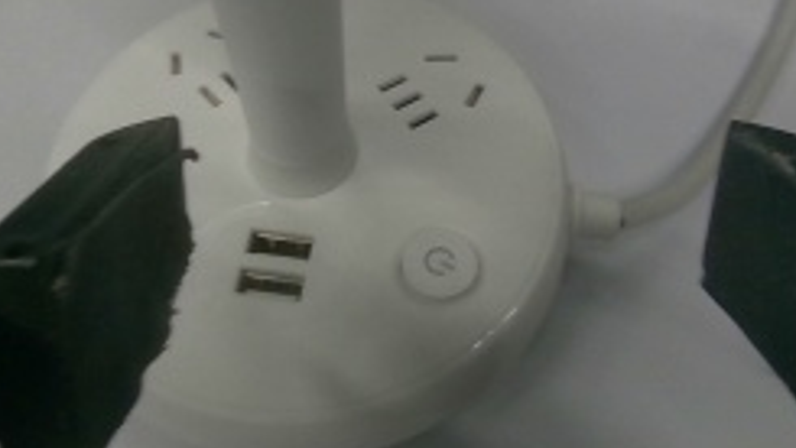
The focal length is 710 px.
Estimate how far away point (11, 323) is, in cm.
6.5
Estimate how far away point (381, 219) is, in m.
0.147
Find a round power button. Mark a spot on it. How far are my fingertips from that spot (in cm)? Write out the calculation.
Where the fingertips would meet: pixel (431, 164), depth ~ 11.2 cm
Round power button: pixel (436, 264), depth ~ 14.0 cm
Ahead = object depth - fingertip depth = 14.0 - 11.2 = 2.8 cm
Right of the fingertips ~ 0.3 cm
Down from the fingertips ~ 2.2 cm
Distance = sqrt(ahead**2 + right**2 + down**2) = sqrt(2.8**2 + 0.3**2 + 2.2**2) = 3.6 cm
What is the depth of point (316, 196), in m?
0.150
